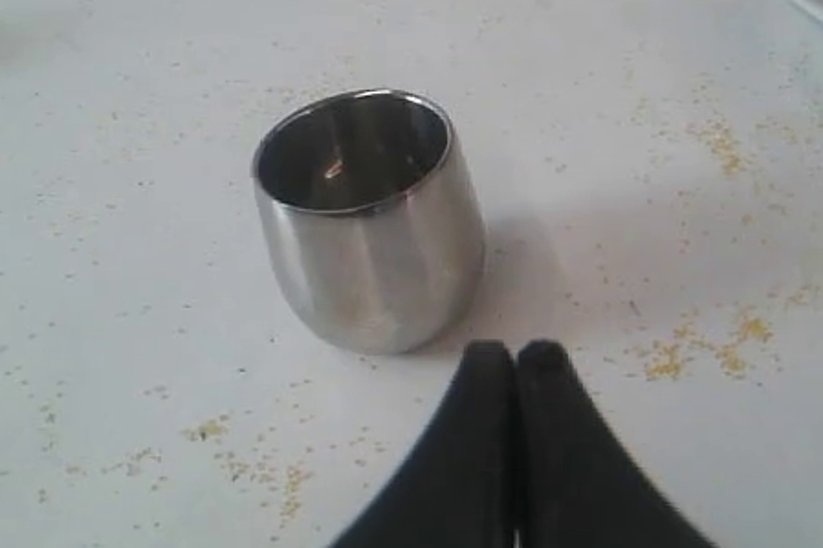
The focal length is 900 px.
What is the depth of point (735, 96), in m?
0.423
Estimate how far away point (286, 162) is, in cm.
30.5
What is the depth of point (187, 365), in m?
0.328
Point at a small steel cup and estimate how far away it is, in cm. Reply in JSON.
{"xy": [371, 220], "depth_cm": 27.1}
